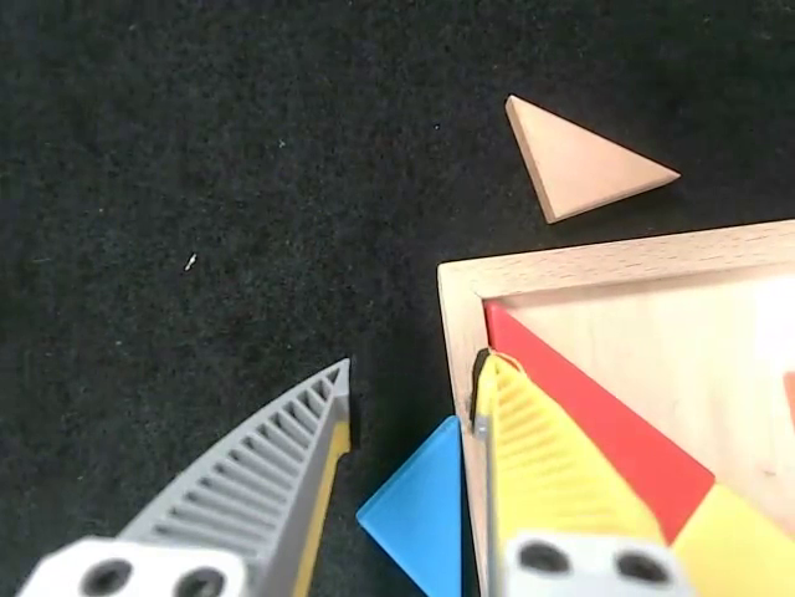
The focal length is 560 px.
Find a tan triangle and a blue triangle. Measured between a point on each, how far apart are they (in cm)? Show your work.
Tan triangle: at (584, 161), depth ≈ 14.8 cm
Blue triangle: at (416, 510), depth ≈ 13.3 cm
Offset in the image plane ≈ 9.6 cm
Depth offset = 14.8 - 13.3 = 1.5 cm
Straight-line distance = √(offset in the image plane² + depth offset²) = √(9.6² + 1.5²) = 9.7 cm
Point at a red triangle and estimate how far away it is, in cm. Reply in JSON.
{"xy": [620, 422], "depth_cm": 13.6}
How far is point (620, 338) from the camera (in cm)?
14.5
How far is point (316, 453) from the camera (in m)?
0.099
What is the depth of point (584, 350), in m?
0.145
